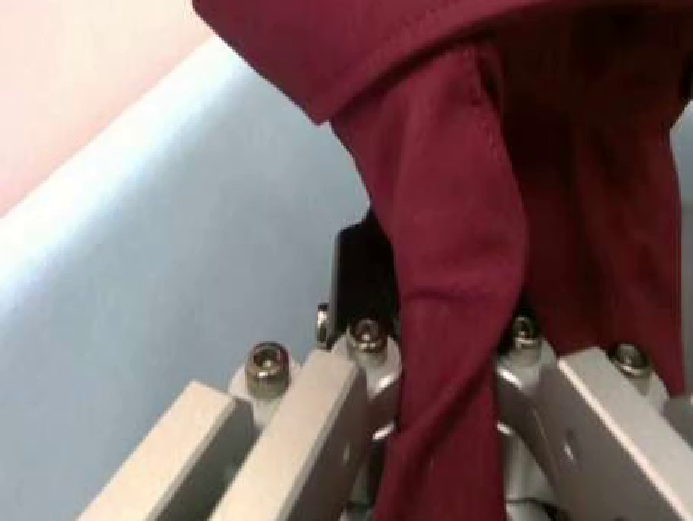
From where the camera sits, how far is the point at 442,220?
10.5 cm

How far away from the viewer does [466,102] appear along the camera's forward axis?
0.10 m

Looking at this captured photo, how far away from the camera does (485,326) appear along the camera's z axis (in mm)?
103

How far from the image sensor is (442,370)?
0.339 feet

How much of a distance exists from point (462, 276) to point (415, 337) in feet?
0.05

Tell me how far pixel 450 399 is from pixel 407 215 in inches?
1.19

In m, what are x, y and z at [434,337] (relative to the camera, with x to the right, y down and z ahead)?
(0.019, 0.012, 0.105)

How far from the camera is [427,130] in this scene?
103 millimetres

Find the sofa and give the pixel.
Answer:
(105, 281)

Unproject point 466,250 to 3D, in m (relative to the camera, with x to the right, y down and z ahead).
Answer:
(0.026, -0.002, 0.104)

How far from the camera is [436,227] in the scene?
10.6 cm

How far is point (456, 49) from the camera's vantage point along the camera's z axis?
0.10 m

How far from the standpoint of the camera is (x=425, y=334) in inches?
4.17
